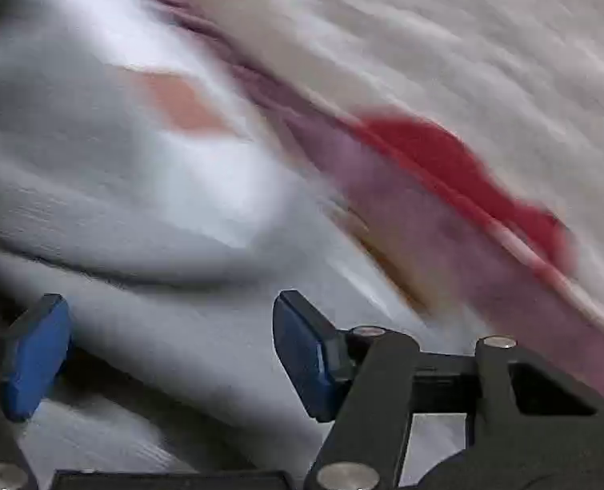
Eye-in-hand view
> depth from camera for pixel (482, 114)
No need to be exact.
39 cm
> How far off is pixel (582, 245) from whoever took this picture? No need to be exact.
36 cm
> What's the range from the camera to pixel (165, 89)? No need to be exact.
40 cm
